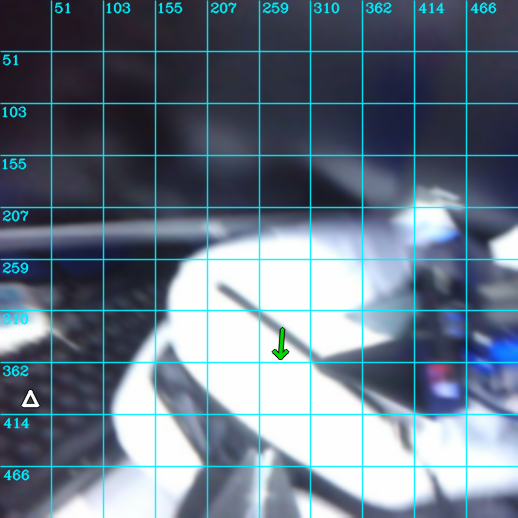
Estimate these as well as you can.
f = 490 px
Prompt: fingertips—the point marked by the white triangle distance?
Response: Approx. 354 mm.

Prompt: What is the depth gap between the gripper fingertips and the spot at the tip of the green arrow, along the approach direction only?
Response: Approx. 247 mm.

